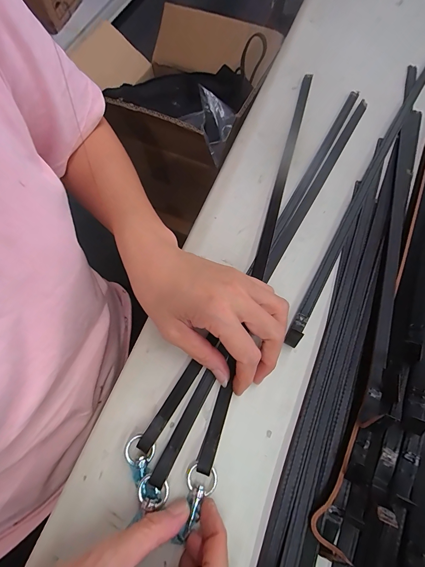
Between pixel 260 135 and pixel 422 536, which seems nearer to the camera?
pixel 422 536

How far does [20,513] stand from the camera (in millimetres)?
293

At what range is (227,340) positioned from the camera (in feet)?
0.687

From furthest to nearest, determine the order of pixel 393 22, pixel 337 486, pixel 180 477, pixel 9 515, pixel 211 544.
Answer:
pixel 393 22 → pixel 9 515 → pixel 180 477 → pixel 337 486 → pixel 211 544

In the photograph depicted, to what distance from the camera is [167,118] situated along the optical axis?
0.406 m

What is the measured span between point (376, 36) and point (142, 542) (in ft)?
2.840

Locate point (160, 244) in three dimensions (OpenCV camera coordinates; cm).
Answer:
(-4.4, -3.3, 24.7)

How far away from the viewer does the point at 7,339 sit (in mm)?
202

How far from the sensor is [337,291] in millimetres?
280

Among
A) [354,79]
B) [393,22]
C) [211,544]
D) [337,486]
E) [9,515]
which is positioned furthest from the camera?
[354,79]

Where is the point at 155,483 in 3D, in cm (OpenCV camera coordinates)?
(-4.2, 14.7, 21.5)

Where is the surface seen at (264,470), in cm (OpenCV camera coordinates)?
(4.1, 14.5, 22.7)

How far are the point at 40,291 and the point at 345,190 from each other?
311 mm

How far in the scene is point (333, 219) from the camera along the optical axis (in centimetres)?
30.9

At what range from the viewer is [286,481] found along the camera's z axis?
221 mm

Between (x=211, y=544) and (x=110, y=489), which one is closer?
(x=211, y=544)

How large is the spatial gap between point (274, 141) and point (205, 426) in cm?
32.3

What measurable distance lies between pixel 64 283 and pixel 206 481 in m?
0.188

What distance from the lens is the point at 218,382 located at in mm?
247

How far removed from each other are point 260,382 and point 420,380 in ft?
0.403

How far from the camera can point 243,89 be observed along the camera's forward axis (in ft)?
1.589

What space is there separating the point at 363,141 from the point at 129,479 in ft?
1.396

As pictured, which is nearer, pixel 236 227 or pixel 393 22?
pixel 236 227
